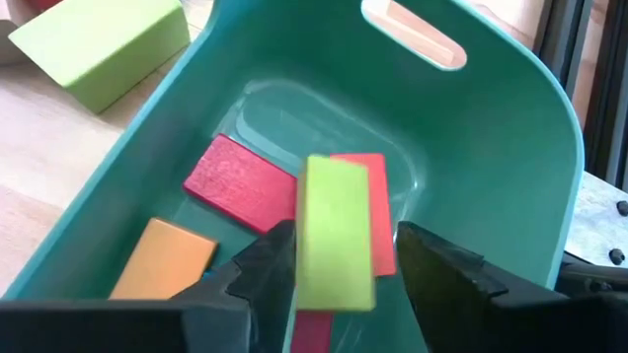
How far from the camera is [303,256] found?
0.112 metres

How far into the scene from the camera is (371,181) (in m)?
0.159

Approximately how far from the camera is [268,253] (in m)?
0.079

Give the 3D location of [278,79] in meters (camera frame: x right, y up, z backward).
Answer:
(-0.019, 0.052, -0.171)

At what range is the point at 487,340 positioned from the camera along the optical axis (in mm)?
57

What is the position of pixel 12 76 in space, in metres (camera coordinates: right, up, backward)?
(-0.138, 0.046, -0.147)

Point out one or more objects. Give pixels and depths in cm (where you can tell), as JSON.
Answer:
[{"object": "long lime-green wooden block", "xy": [334, 231], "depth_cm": 11.8}, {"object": "teal plastic tray", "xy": [511, 127], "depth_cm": 12.9}, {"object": "orange block", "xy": [164, 257], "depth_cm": 13.3}, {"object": "magenta flat block", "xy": [239, 183], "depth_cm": 14.7}, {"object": "red flat block", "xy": [373, 226]}]

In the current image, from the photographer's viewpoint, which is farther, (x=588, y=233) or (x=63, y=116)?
(x=588, y=233)

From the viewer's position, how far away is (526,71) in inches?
4.50

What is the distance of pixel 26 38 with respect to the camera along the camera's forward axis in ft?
0.408

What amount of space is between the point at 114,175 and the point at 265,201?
0.062m

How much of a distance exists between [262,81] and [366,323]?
0.135 meters

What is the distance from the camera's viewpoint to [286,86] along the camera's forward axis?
0.564ft

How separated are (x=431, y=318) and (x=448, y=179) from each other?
0.330 ft

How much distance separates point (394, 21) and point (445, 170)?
0.102m

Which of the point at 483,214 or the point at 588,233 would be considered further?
the point at 588,233

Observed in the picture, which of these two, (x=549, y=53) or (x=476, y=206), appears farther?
(x=549, y=53)

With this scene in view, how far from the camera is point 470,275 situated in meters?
0.065
